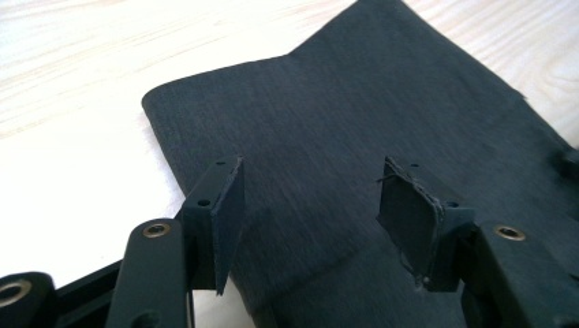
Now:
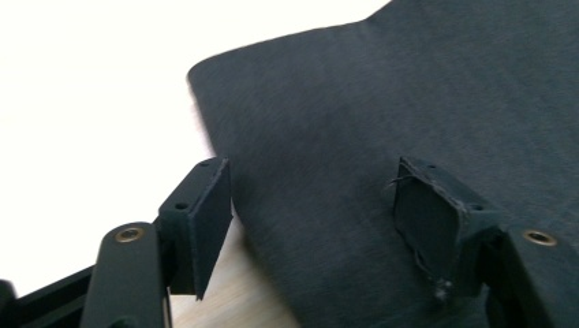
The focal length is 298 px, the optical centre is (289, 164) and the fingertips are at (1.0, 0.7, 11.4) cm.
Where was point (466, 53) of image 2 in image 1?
[362, 79]
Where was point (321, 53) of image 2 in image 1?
[251, 80]
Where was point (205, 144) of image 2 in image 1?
[159, 162]
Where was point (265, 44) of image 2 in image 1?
[205, 75]
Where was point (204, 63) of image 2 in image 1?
[155, 90]
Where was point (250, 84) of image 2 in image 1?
[194, 103]
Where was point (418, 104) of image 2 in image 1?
[328, 117]
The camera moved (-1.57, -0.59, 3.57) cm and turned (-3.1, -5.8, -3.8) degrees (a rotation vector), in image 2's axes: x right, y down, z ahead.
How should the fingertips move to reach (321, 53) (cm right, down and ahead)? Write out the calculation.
Same point in image 1: (251, 80)
Lens distortion: small
Without the rotation = (251, 80) rotated by (3.1, 5.8, 3.8) degrees = (287, 62)
Parallax in x = 287 − 321 = -34 px
Pixels from centre = 287 − 289 = -2 px
Depth = (focal length × move right − pixels from centre × move ahead) / parallax = (298 × (-1.57) − (-2) × 3.57) / (-34) = (-467.86 − (-7.14)) / (-34) = -460.72 / (-34) = 13.6 cm
Right of the camera = (x − centre x) × depth / focal length = (321 − 289) × 13.6 / 298 = 1.5 cm
Down from the camera = (y − centre y) × depth / focal length = (53 − 164) × 13.6 / 298 = -5.1 cm
Offset = (right, down, depth) − fingertips = (1.5, -5.1, 13.6) − (1.0, 0.7, 11.4) = (0.5, -5.8, 2.2) cm
Between the fingers? no
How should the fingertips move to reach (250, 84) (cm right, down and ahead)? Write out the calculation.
Same point in image 1: (194, 103)
Lens distortion: small
Without the rotation = (194, 103) rotated by (3.1, 5.8, 3.8) degrees = (230, 83)
Parallax in x = 230 − 250 = -20 px
Pixels from centre = 230 − 289 = -59 px
Depth = (focal length × move right − pixels from centre × move ahead) / parallax = (298 × (-1.57) − (-59) × 3.57) / (-20) = (-467.86 − (-210.63)) / (-20) = -257.23 / (-20) = 12.9 cm
Right of the camera = (x − centre x) × depth / focal length = (250 − 289) × 12.9 / 298 = -1.7 cm
Down from the camera = (y − centre y) × depth / focal length = (84 − 164) × 12.9 / 298 = -3.5 cm
Offset = (right, down, depth) − fingertips = (-1.7, -3.5, 12.9) − (1.0, 0.7, 11.4) = (-2.7, -4.2, 1.5) cm
Between the fingers? no
